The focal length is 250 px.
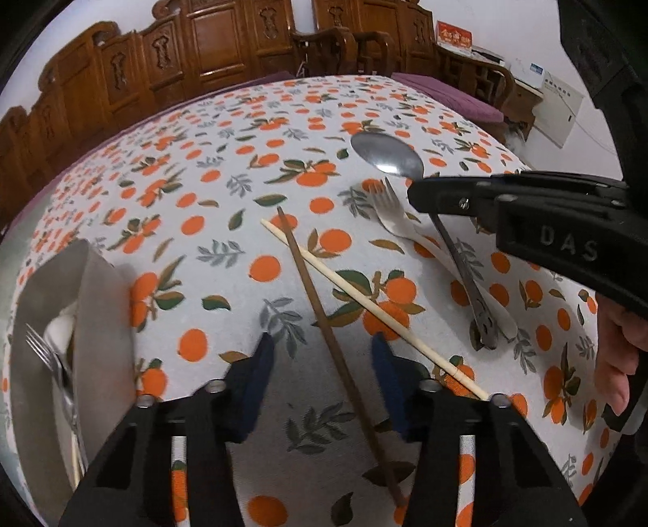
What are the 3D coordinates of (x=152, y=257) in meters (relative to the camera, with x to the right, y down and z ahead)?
(-0.138, -0.015, 0.166)

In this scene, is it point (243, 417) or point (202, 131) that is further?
point (202, 131)

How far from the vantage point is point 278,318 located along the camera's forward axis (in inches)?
5.59

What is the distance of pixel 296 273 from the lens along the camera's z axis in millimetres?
158

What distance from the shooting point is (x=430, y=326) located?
0.138 m

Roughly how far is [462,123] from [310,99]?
26.3 cm

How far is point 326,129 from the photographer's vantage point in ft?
0.884

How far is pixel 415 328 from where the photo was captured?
138 mm

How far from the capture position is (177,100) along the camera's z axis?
737 mm

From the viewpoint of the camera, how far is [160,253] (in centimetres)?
16.9

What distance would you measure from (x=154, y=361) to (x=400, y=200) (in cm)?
22.0

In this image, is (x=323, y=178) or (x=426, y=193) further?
(x=323, y=178)

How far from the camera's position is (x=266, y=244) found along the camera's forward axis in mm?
171

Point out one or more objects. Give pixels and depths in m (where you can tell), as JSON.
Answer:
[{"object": "metal fork", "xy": [45, 353]}, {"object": "metal utensil tray", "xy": [101, 300]}, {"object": "white plastic fork", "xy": [395, 215], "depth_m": 0.184}, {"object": "pale chopstick", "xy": [365, 302], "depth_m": 0.145}, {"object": "dark chopstick", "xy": [320, 308], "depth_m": 0.145}]

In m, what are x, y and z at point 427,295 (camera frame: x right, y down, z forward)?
(0.067, 0.013, 0.149)

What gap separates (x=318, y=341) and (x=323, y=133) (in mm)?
241

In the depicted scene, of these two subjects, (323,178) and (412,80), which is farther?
(412,80)

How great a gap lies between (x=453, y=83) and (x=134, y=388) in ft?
5.101
